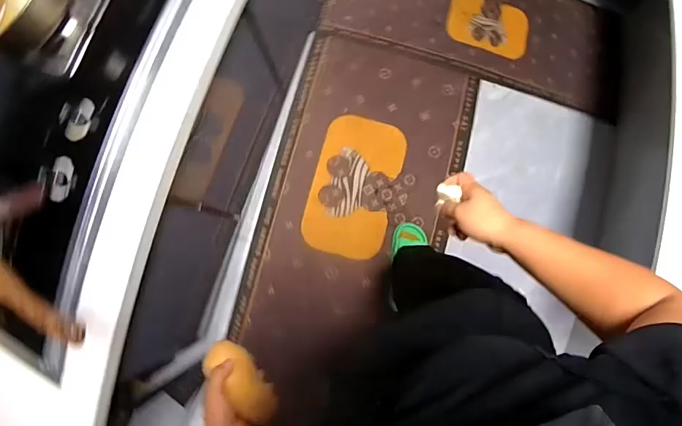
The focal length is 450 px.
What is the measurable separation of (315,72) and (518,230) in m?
1.10

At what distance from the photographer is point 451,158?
4.553 feet

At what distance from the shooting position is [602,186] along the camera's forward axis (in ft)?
4.32

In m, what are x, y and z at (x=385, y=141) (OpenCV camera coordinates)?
(0.139, -0.220, 1.387)

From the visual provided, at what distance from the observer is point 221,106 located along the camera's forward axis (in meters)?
1.43

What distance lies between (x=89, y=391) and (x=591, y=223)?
4.573 ft

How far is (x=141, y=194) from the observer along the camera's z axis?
0.66m

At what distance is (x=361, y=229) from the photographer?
1354 mm

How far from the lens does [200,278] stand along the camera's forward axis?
4.432 feet

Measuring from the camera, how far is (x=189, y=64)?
2.194 feet

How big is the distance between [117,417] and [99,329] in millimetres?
180

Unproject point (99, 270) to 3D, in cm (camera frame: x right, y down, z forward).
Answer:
(-40.0, 10.7, 67.3)

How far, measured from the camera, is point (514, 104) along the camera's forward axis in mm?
1395

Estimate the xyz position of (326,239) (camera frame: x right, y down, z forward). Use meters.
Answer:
(-0.043, 0.080, 1.354)

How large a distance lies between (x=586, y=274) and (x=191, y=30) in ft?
2.18

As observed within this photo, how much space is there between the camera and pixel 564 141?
1364mm
